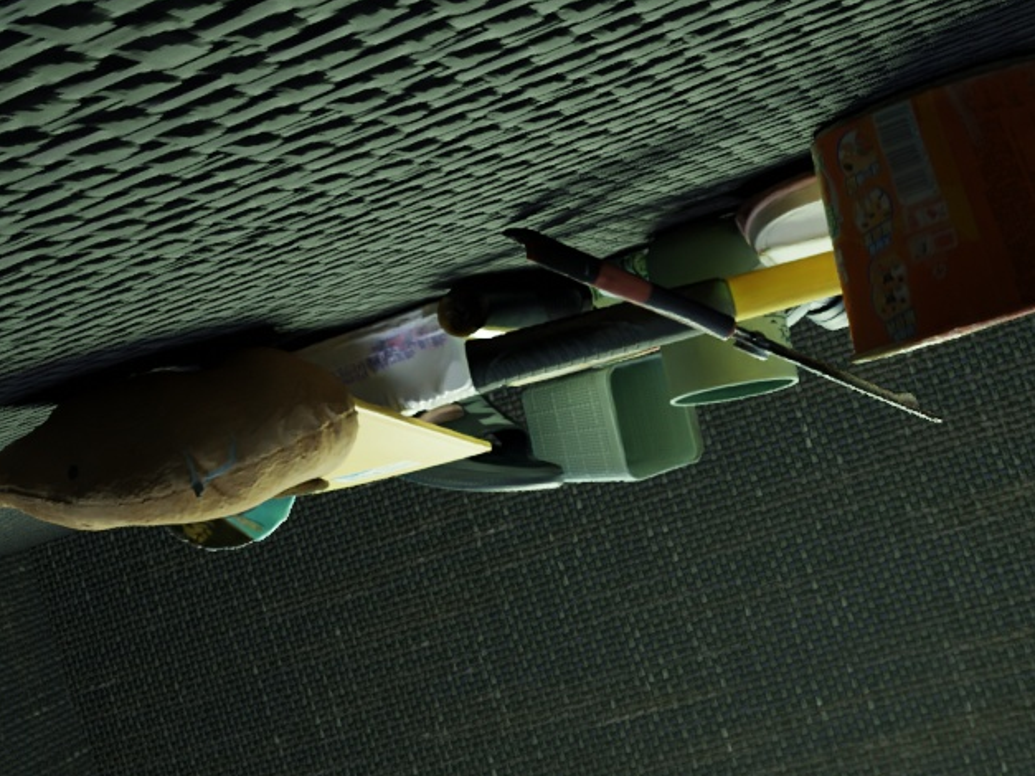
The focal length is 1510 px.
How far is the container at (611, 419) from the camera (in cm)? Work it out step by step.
Edges: (532, 448), (695, 410)
True size parallel to the image plane: about 13.3 cm
Size in the image = sqrt((695 - 532)^2 + (448 - 410)^2) = 167 px
Distance = focal length * true size / size in the image = 1510 * 13.3 / 167 = 120.3 cm
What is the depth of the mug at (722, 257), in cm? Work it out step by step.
Edges: (692, 223), (736, 401)
True size parallel to the image plane: about 11.8 cm
Size in the image = sqrt((736 - 692)^2 + (401 - 223)^2) = 183 px
Distance = focal length * true size / size in the image = 1510 * 11.8 / 183 = 97.4 cm
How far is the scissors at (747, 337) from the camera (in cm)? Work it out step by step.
Edges: (505, 234), (941, 421)
True size parallel to the image plane: about 22.8 cm
Size in the image = sqrt((941 - 505)^2 + (421 - 234)^2) = 474 px
Distance = focal length * true size / size in the image = 1510 * 22.8 / 474 = 72.6 cm
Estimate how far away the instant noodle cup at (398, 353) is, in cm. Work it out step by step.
Edges: (298, 354), (477, 391)
True size parallel to the image plane: about 12.1 cm
Size in the image = sqrt((477 - 298)^2 + (391 - 354)^2) = 183 px
Distance = focal length * true size / size in the image = 1510 * 12.1 / 183 = 99.8 cm
